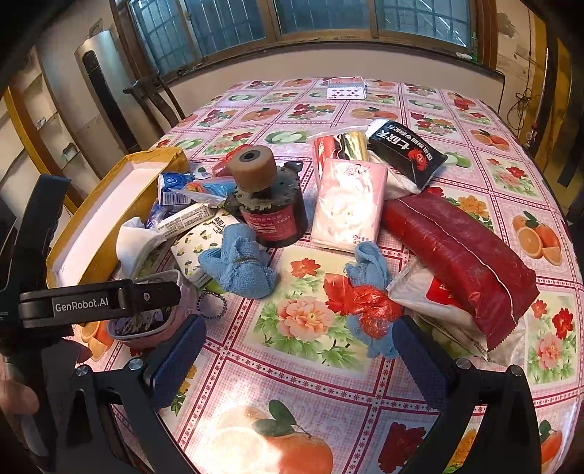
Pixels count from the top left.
closer to camera (the black snack bag vs the pink tissue pack): the pink tissue pack
the blue cloth @ (240, 267) width, estimated: 58 millimetres
range the pink tissue pack @ (351, 193) to the black snack bag @ (394, 142): 121 millimetres
the pink tissue pack grip opening: 55 millimetres
